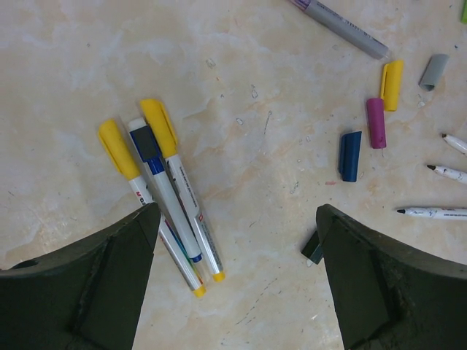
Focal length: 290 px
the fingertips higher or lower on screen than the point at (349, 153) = lower
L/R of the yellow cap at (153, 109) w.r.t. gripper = left
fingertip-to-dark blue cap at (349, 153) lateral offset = 8.9 centimetres right
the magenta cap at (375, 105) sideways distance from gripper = 11.1 centimetres right
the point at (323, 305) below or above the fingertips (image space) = below
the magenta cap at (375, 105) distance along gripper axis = 11.2 centimetres
